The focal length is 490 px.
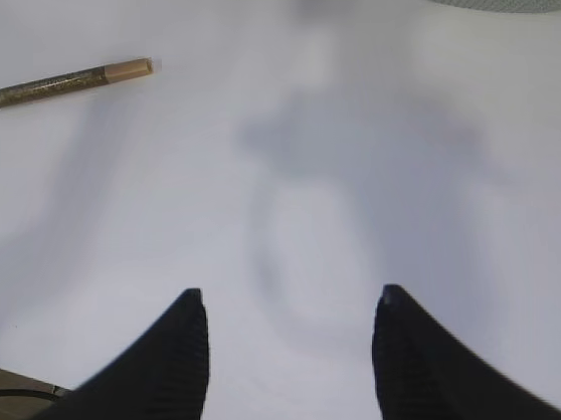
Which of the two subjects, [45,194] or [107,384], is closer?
[107,384]

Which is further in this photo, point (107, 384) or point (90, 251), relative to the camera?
point (90, 251)

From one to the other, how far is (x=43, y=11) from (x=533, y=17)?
1.227 ft

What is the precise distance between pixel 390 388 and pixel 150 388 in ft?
0.175

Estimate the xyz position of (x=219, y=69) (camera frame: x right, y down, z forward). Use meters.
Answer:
(-0.046, -0.107, 0.376)

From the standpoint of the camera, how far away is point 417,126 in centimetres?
35.9

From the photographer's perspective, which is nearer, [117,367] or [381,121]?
[117,367]

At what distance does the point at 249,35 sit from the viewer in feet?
1.233

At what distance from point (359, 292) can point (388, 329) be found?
10.04 inches

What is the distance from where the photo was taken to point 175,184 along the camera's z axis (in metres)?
0.375

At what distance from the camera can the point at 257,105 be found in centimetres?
37.2

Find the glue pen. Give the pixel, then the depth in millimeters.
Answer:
(69, 82), 376 millimeters

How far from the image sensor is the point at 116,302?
1.231ft

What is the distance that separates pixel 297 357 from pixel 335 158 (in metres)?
0.147

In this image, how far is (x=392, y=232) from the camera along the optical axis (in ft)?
1.169

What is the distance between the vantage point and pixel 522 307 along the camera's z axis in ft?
1.130

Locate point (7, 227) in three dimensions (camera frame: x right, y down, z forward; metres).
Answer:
(-0.209, 0.013, 0.388)

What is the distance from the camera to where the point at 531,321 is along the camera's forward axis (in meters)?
0.343
